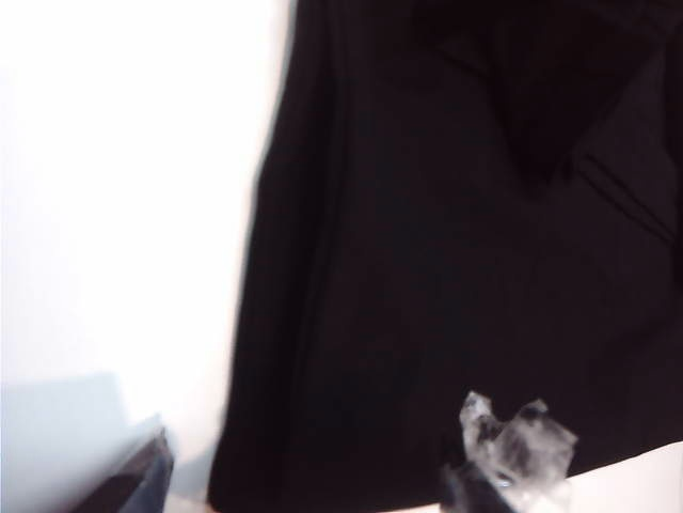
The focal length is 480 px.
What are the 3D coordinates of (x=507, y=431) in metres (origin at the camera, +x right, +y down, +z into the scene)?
(0.065, 0.072, 0.202)

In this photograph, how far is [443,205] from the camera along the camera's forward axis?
6.58 inches

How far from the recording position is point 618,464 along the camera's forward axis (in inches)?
11.51

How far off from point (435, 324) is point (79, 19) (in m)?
0.128

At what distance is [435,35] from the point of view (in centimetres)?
15.9

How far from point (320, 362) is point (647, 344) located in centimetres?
26.7

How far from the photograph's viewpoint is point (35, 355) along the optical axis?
9.0 centimetres

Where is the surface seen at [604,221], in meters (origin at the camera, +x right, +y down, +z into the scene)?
(0.136, -0.019, 0.261)

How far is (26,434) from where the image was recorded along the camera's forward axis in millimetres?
89

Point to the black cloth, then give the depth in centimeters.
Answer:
(448,246), 16.9 centimeters

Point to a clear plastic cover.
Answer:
[518,450]

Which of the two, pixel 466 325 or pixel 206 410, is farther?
pixel 466 325

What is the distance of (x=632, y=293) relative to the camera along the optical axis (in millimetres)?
291

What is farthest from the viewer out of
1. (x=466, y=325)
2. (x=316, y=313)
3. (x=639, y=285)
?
(x=639, y=285)

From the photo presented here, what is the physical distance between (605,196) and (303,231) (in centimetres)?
20.0

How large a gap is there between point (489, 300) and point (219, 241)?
0.115 m

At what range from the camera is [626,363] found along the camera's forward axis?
11.36 inches

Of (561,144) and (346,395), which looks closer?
(346,395)

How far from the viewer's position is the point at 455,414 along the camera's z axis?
0.572 feet
